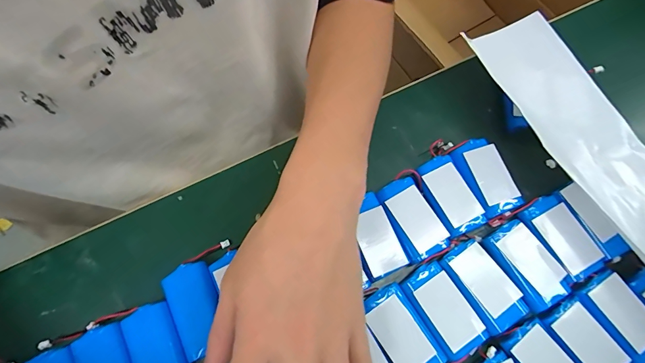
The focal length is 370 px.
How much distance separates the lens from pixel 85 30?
0.189 metres

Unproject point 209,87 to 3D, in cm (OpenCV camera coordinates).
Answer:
(-8.4, -7.0, 27.5)

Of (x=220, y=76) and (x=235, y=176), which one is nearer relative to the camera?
(x=220, y=76)

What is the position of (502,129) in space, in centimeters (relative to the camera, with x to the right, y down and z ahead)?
(16.7, -4.9, 34.3)

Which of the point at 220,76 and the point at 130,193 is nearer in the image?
the point at 220,76

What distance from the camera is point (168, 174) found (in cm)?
31.9

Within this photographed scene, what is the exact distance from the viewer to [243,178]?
335 millimetres

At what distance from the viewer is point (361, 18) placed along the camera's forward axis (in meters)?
0.294

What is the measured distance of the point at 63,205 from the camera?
315 millimetres

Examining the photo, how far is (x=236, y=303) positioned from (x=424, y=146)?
218 mm

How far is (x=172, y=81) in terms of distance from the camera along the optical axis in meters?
0.251

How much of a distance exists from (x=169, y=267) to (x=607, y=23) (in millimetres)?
593

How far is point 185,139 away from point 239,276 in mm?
137

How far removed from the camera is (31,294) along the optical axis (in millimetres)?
298

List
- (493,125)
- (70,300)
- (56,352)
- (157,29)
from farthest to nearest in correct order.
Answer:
1. (493,125)
2. (70,300)
3. (56,352)
4. (157,29)

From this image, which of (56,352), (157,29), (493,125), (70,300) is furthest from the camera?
(493,125)

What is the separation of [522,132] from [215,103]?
26.8 cm

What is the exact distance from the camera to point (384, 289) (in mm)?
290

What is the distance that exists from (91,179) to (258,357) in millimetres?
177

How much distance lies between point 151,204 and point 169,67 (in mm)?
136

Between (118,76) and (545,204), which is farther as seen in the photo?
(545,204)

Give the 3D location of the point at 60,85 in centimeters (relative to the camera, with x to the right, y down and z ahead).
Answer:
(-13.9, -5.1, 19.6)

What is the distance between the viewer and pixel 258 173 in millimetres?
336
